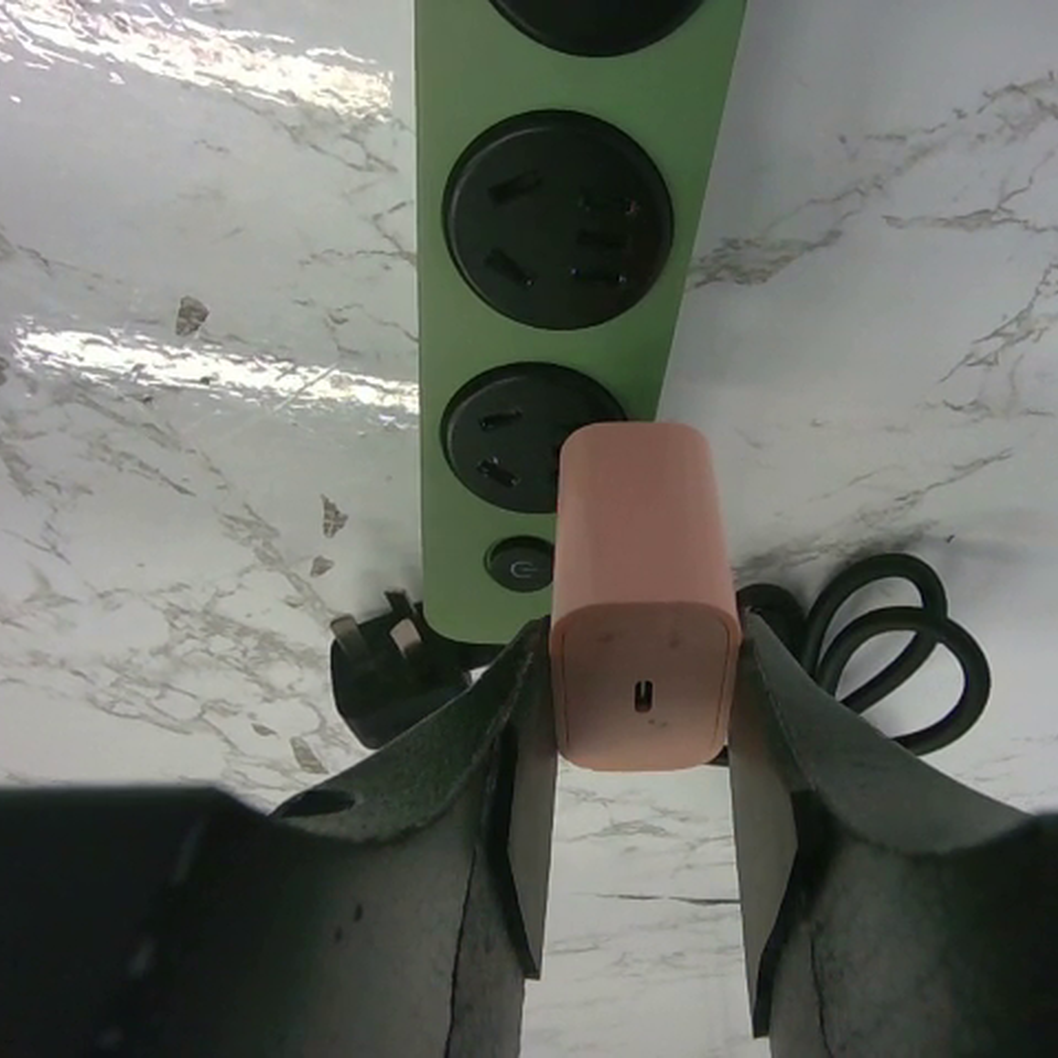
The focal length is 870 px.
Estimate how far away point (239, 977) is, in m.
0.030
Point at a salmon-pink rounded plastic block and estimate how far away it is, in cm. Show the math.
Location: (646, 633)
Opposite edges: (554, 597), (735, 597)
Apparent size = 735 − 554 = 181 px
Physical size ≈ 2.7 cm
Depth = focal length × physical size ÷ apparent size = 870 × 2.7 ÷ 181 = 13.0 cm
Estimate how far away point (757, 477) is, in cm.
22.3
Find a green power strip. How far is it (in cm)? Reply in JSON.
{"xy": [486, 76], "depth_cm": 12.2}
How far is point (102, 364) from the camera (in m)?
0.187
